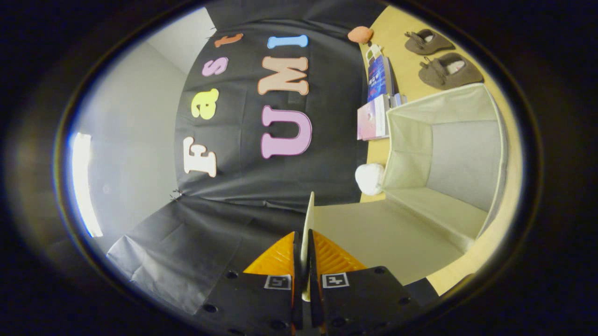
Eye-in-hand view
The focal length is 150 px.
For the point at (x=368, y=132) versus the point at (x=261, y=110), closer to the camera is the point at (x=368, y=132).
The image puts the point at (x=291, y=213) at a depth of 0.88 meters.
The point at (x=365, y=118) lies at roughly 0.57 meters from the camera.
